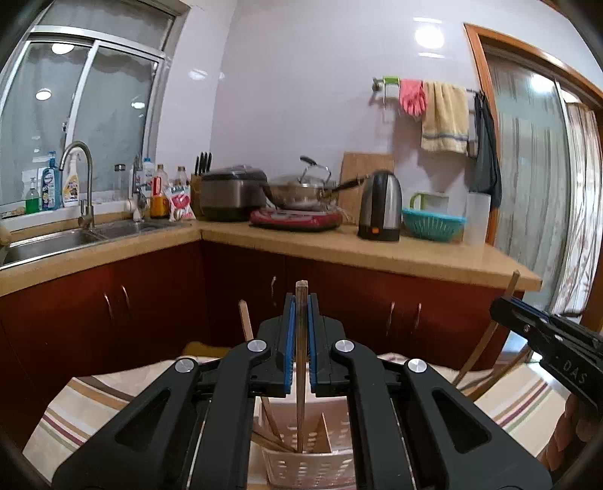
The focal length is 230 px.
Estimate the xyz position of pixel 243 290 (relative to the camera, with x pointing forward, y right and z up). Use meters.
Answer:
(0.779, -0.203, -0.164)

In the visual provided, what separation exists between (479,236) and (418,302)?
480mm

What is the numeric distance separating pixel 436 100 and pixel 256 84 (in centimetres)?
107.5

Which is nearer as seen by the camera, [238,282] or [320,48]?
[238,282]

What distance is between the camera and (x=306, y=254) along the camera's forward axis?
63.9cm

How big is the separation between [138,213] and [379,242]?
107.4 cm

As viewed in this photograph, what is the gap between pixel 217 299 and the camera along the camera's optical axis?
0.847 metres

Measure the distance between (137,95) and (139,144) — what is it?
1.110 ft

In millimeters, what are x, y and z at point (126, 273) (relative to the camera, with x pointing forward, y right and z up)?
(526, -506, -86)

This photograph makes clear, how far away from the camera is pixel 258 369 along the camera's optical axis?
6.8 cm

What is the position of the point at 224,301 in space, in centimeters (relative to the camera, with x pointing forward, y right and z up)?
(83.3, -29.5, -22.0)

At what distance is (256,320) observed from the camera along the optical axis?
2.566 feet

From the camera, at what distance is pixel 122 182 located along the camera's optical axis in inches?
36.92

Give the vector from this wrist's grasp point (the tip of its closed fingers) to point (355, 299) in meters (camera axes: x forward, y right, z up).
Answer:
(0.480, 0.146, -0.117)

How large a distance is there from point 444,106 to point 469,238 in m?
0.592

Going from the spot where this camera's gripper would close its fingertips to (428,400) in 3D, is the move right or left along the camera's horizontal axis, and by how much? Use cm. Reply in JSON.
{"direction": "right", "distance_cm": 3.6}

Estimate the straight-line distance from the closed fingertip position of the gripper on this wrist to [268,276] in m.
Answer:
0.604

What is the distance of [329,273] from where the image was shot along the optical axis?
62.9cm

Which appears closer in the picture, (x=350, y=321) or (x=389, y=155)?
(x=350, y=321)

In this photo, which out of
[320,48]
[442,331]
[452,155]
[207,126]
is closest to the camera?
[442,331]

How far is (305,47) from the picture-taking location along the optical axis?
1.050m

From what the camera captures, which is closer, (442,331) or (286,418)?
(286,418)

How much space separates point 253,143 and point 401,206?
98.4 centimetres

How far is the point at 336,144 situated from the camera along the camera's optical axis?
1.111m

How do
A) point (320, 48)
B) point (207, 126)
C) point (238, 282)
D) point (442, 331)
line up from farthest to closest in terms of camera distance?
point (207, 126) → point (320, 48) → point (238, 282) → point (442, 331)

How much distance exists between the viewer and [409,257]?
55.8 centimetres

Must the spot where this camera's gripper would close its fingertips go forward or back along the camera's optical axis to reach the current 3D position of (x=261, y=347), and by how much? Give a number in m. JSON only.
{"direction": "back", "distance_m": 0.055}
